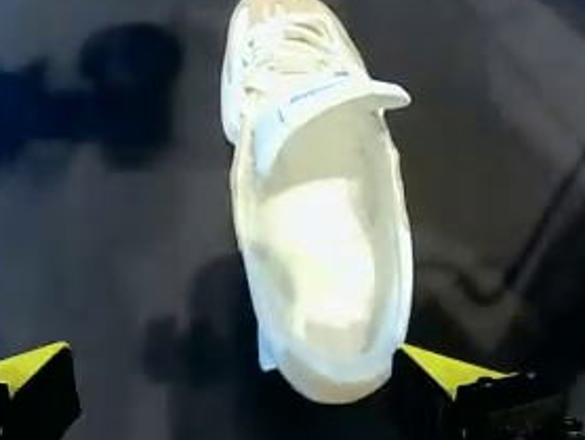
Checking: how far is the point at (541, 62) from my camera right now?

14 in or so.

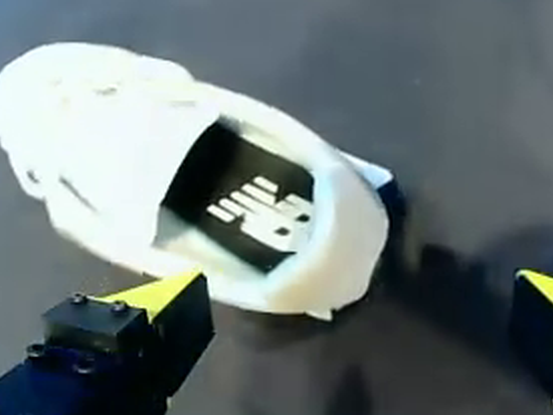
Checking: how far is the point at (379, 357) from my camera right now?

9 in or so.

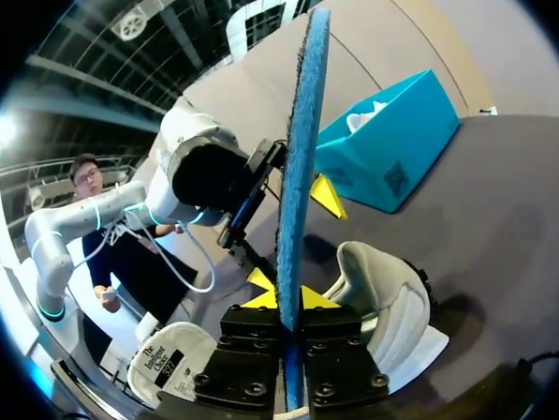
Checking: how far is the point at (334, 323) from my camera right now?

3 in or so.

